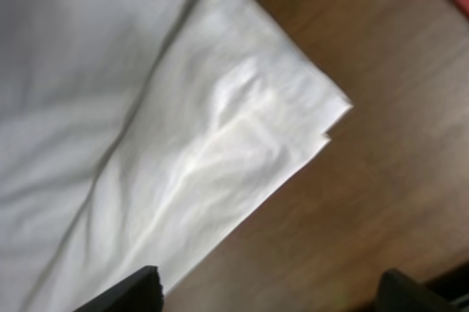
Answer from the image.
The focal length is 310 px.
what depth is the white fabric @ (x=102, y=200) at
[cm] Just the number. 27.3
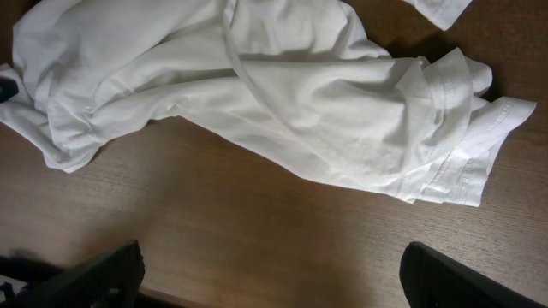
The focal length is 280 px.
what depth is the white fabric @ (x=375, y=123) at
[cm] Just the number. 27.9
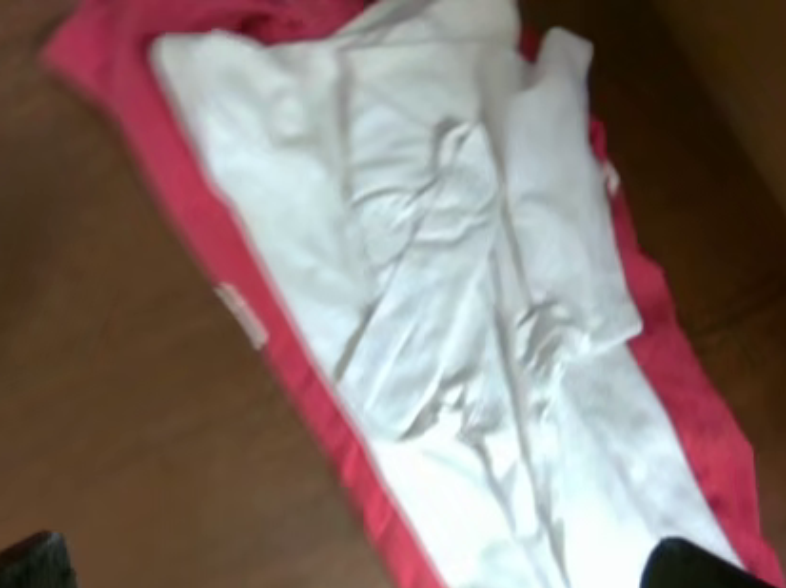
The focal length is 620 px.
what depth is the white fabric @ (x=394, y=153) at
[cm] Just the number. 32.6
